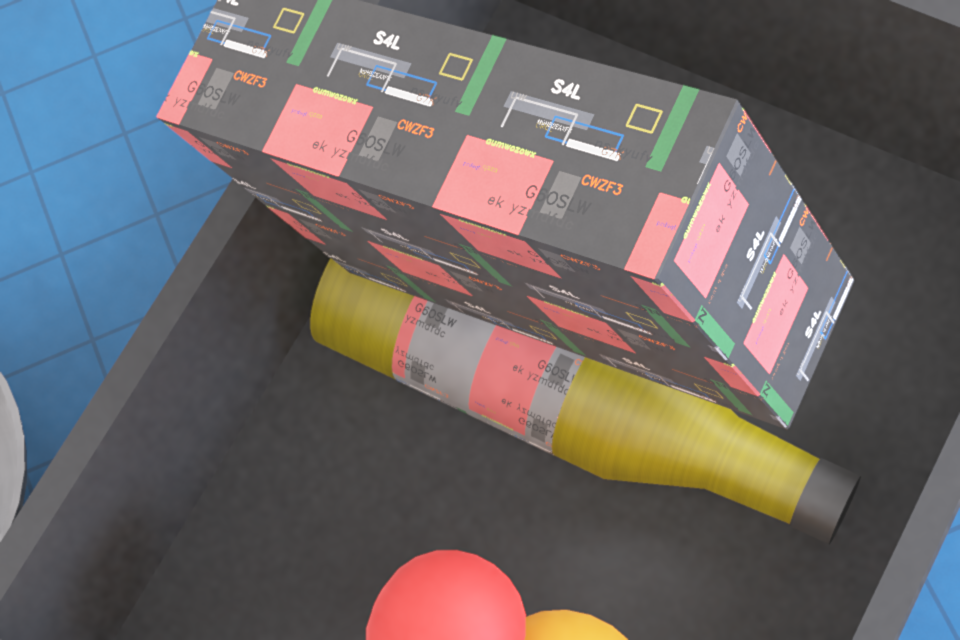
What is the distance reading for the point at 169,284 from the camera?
730 mm

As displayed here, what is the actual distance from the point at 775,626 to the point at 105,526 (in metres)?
0.271

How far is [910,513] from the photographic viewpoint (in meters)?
0.785

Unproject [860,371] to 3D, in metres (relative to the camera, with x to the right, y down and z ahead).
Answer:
(0.162, 0.022, 0.812)

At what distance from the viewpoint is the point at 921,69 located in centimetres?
77.9

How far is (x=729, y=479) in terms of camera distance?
757 mm

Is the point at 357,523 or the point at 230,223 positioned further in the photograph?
the point at 357,523

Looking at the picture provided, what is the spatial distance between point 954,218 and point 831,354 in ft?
0.278

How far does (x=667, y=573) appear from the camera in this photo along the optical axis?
786 mm

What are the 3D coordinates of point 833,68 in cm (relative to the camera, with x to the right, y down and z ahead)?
(15.1, -10.7, 81.2)

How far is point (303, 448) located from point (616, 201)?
288 mm

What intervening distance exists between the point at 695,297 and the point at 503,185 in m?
0.069

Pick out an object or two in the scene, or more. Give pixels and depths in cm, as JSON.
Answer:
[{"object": "bottle", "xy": [577, 404], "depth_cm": 75.9}]

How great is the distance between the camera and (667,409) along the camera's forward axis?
0.756 m

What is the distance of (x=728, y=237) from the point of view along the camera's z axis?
59.5 cm

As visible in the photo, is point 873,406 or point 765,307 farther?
point 873,406

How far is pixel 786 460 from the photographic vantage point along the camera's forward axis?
0.753 meters

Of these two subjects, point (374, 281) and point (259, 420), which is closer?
point (374, 281)
